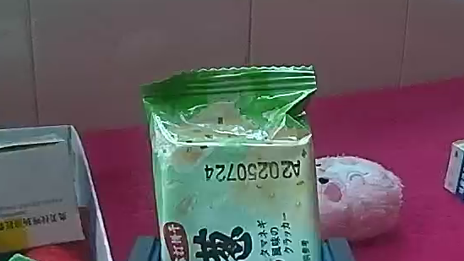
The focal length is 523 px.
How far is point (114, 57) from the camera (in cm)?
42.7
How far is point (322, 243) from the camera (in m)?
0.12
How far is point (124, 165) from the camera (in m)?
0.38
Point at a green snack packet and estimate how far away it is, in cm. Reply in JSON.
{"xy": [233, 220], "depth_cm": 12.0}
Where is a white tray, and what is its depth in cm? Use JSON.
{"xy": [86, 171], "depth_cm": 28.6}
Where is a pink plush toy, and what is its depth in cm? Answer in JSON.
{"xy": [359, 199], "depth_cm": 27.9}
